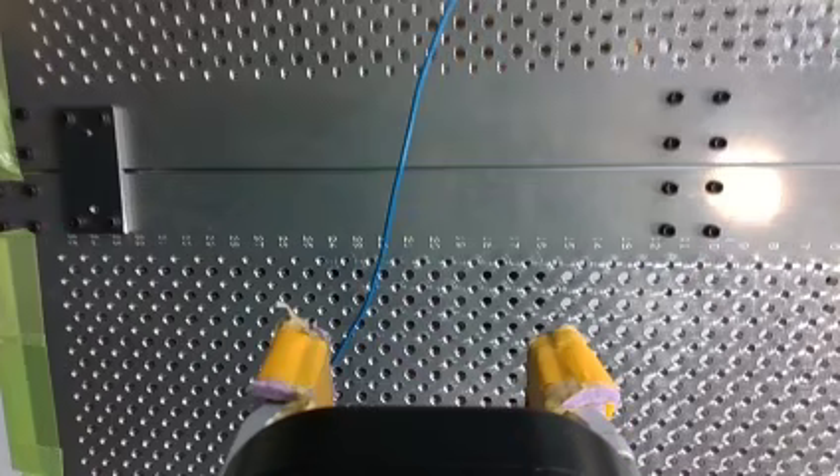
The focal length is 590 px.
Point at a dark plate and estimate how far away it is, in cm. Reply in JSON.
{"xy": [92, 169], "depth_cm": 47.4}
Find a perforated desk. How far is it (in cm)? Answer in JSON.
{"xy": [595, 298], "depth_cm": 44.3}
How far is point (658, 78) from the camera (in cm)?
41.1
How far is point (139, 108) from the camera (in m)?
0.465
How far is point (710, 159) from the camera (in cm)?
41.5
